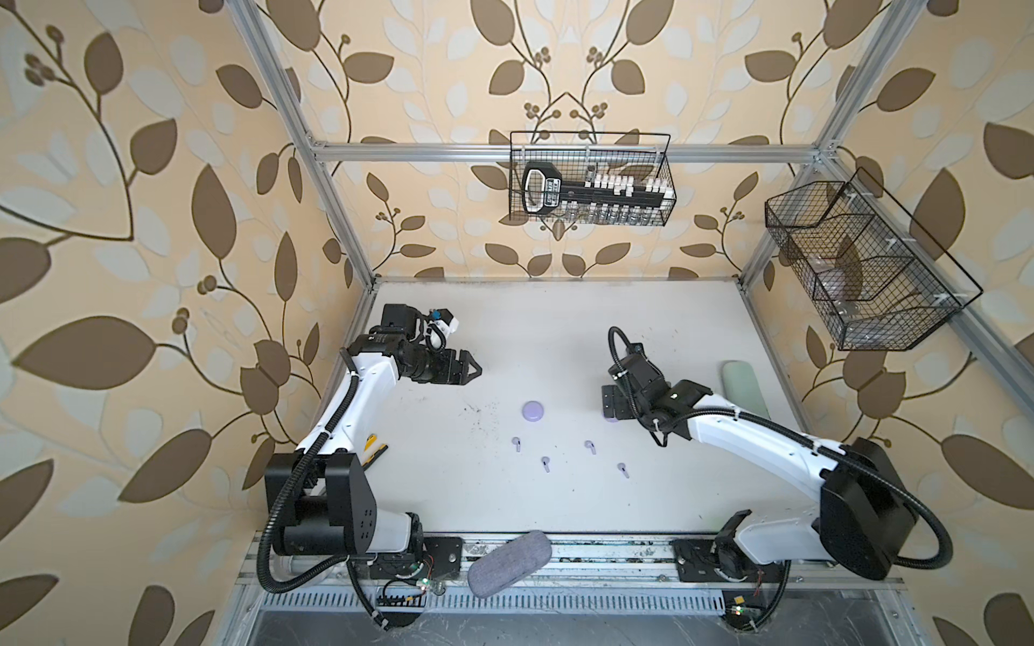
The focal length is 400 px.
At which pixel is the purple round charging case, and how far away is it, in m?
(532, 411), 0.941 m
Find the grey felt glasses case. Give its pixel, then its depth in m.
(526, 553), 0.728 m
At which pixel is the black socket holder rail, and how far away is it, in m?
(545, 190), 0.850 m
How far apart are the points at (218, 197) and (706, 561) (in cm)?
111.0
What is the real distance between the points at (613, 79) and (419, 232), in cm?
62.8
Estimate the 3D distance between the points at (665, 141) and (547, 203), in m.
0.303
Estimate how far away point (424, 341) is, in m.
0.748
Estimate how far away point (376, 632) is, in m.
0.687
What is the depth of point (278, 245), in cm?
85.0
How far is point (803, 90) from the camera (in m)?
0.837
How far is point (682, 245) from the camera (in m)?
1.169
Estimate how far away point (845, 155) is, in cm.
87.9
